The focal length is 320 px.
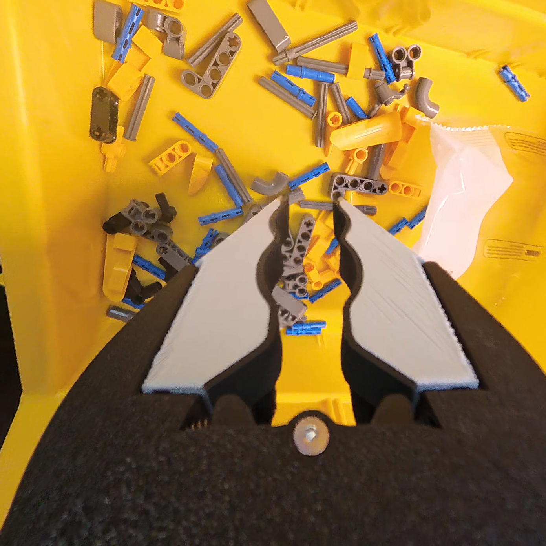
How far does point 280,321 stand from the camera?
0.691ft

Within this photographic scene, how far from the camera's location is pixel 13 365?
8.46 inches

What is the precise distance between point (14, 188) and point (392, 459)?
144mm

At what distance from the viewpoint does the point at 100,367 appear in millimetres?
75

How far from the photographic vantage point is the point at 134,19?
128 millimetres

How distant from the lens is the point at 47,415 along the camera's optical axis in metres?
0.161

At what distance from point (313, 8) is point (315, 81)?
0.098ft

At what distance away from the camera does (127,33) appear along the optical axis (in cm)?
13.1

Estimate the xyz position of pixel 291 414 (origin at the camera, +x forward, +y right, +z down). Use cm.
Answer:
(17.4, 1.2, 7.1)

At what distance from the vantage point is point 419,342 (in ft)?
0.231

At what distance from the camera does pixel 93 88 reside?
13.9 centimetres

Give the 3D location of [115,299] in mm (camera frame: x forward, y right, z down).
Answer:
(190, -83, 12)

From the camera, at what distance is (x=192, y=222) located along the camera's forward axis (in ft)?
0.597

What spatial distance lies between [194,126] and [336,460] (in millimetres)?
150

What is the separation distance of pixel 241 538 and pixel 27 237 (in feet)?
0.433

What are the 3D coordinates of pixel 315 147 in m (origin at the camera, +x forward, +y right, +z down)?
(0.159, 0.023, -0.068)
